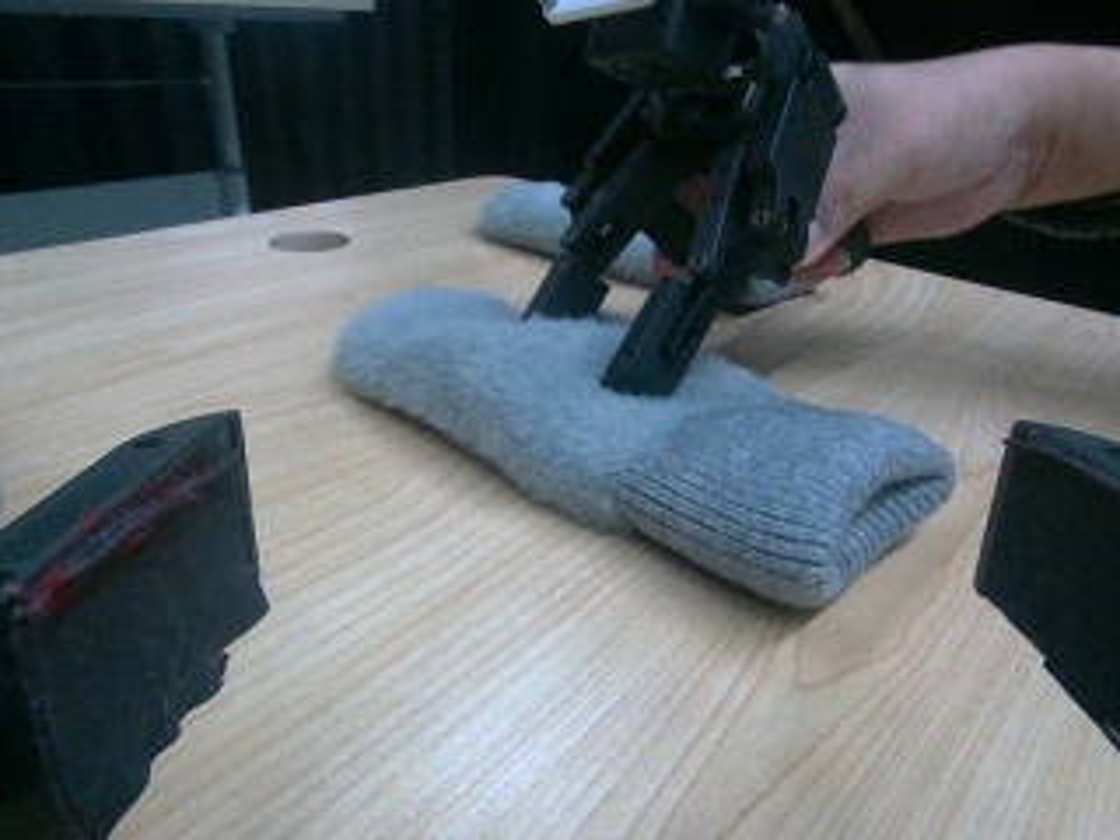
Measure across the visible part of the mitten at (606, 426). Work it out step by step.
Physical span ≈ 20.3 cm
Opposite edges: (345, 329), (903, 537)
Span in the image = √((903 - 345)² + (537 - 329)²) = 596 px
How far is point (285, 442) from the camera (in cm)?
26.0
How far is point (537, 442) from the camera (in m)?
0.23
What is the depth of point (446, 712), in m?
0.16
